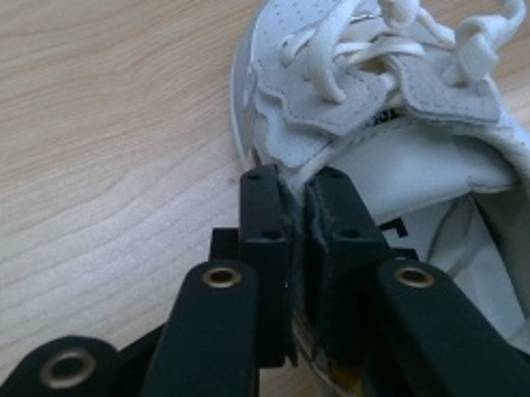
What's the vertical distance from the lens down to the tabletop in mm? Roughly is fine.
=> 157
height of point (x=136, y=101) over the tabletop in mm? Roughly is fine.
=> 0
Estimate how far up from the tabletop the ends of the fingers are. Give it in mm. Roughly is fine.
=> 51
